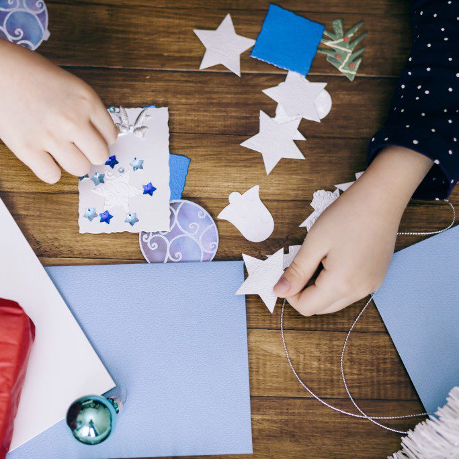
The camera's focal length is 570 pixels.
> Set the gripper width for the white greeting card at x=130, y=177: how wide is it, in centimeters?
Maybe 7 centimeters.
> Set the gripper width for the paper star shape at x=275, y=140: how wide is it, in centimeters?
Maybe 6 centimeters.
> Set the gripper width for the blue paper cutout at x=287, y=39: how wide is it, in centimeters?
Maybe 5 centimeters.
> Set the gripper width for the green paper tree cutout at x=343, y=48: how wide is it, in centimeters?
Maybe 4 centimeters.
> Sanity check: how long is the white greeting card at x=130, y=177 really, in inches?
Roughly 5 inches.
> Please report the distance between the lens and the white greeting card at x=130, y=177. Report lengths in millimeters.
Maybe 510 millimeters.
